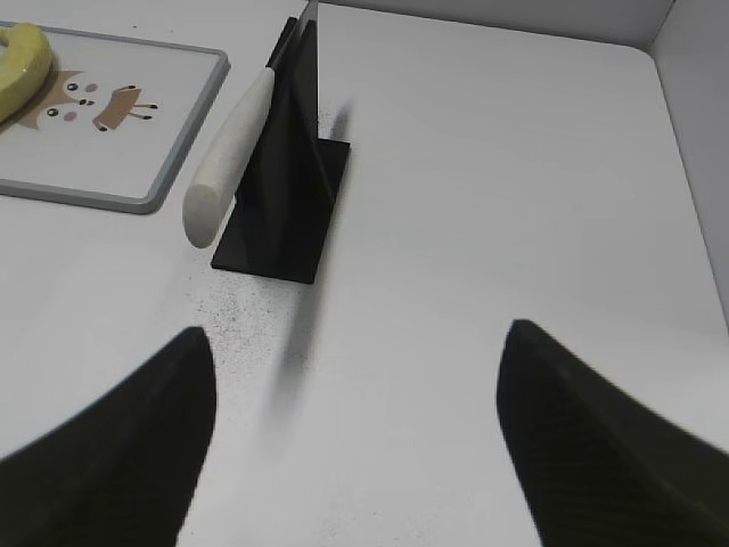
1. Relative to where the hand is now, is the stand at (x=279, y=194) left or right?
left
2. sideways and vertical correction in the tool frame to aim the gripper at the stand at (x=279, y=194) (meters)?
0.052 meters left, 0.051 meters down
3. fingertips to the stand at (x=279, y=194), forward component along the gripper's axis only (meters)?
about 0.273 meters
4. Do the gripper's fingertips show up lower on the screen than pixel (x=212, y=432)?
no
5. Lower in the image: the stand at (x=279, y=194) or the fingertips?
the fingertips
